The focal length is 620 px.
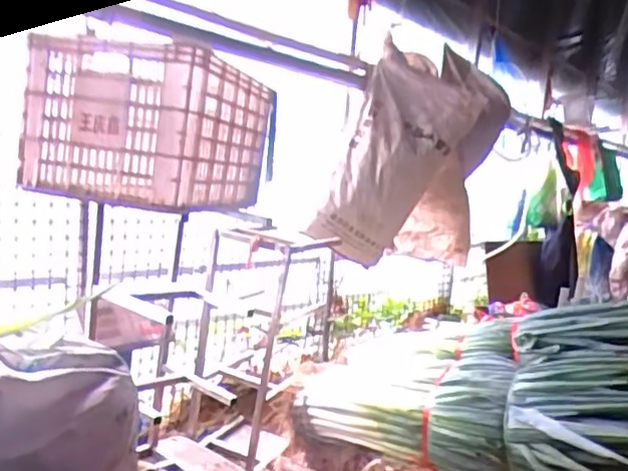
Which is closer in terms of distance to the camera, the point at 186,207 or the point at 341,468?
the point at 186,207

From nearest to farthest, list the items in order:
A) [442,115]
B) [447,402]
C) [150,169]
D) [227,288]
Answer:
[150,169] → [447,402] → [227,288] → [442,115]

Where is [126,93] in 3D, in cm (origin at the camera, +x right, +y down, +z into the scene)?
(-33.9, -25.7, 111.9)

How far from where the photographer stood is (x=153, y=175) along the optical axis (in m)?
1.114

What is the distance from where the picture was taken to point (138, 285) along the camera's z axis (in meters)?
1.845

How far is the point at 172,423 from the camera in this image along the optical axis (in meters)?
1.863

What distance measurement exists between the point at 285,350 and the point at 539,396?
1.094m

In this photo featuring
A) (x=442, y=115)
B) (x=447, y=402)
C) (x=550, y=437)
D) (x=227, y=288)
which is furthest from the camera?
(x=442, y=115)

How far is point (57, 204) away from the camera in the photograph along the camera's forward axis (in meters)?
1.542

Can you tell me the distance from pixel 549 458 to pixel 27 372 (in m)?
0.992

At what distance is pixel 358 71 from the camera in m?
2.413

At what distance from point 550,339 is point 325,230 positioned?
87.4 cm

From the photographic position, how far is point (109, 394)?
102.6cm

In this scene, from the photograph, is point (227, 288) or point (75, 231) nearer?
point (75, 231)

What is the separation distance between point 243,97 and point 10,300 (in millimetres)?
757

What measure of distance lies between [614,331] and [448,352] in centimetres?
42.6

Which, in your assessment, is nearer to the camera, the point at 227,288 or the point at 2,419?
the point at 2,419

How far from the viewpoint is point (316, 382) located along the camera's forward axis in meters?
1.723

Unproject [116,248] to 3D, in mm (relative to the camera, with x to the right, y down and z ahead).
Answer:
(-534, 34, 1672)

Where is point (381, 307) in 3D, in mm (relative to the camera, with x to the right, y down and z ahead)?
(302, 320, 2749)

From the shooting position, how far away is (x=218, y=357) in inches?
76.22

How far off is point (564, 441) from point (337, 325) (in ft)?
4.237

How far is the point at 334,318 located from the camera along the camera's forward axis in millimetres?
2431
